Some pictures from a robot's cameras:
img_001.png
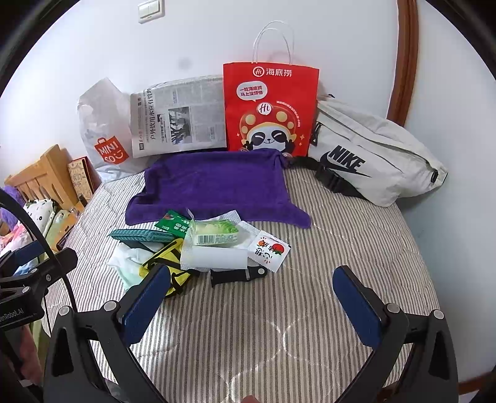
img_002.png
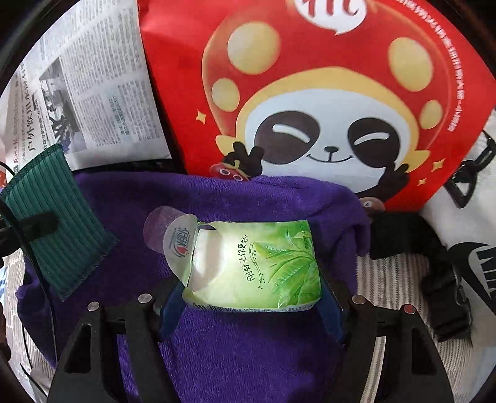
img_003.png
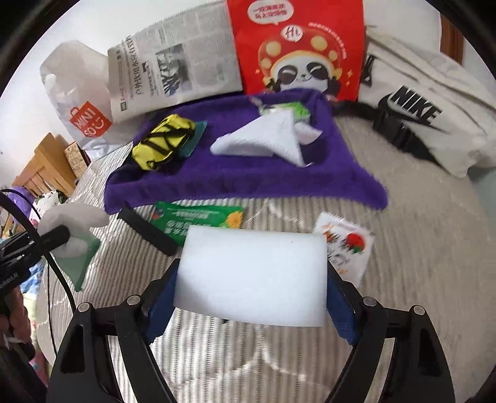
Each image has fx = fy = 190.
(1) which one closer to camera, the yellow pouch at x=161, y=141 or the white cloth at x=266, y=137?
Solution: white cloth
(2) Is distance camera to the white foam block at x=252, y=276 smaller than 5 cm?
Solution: no
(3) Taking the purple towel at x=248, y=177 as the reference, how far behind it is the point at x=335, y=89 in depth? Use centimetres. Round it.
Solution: 8
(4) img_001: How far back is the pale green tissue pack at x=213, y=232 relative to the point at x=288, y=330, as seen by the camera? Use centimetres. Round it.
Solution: 6
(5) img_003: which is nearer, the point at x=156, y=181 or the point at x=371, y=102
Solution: point at x=156, y=181
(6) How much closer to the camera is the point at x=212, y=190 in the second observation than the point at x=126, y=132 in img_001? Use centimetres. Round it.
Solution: 26
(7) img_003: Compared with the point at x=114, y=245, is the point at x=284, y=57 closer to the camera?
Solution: no
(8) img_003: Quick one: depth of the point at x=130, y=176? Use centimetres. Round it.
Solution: 26
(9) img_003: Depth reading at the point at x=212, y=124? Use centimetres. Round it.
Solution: 32
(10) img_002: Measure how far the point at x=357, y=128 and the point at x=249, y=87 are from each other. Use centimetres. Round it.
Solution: 6
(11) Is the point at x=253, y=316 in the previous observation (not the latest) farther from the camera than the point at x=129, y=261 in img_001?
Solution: no
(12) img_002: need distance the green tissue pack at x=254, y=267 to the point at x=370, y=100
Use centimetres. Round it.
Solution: 11
